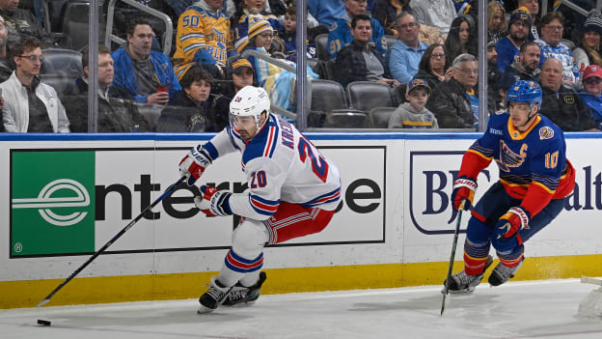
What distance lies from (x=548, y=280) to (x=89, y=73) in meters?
3.49

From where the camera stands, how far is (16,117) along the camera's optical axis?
27.9 ft

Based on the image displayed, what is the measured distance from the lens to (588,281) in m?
8.41

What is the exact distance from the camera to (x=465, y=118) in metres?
10.5

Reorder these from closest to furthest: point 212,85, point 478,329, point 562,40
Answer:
point 478,329
point 212,85
point 562,40

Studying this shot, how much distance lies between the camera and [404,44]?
10.3 m

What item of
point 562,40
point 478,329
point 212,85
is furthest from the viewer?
point 562,40

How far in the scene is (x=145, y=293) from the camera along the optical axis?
29.6 feet

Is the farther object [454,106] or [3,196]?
[454,106]

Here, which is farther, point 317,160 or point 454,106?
point 454,106

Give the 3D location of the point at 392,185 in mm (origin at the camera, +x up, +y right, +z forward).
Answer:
(-99, 549, 9984)

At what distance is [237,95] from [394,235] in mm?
2210

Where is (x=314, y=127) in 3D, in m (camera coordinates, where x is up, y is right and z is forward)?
(0.25, 0.08, 9.82)

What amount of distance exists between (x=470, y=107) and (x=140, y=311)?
2950mm

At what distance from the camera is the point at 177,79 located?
30.4ft

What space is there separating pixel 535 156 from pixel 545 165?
0.29ft

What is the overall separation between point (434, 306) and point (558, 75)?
2.65m

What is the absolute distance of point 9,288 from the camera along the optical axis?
848 centimetres

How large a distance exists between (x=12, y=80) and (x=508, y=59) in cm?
366

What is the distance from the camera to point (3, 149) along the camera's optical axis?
8.34 meters

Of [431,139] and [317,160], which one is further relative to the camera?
[431,139]

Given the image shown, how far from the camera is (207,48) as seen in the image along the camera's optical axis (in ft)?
30.8

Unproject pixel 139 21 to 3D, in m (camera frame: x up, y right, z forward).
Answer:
(0.80, -0.88, 8.99)
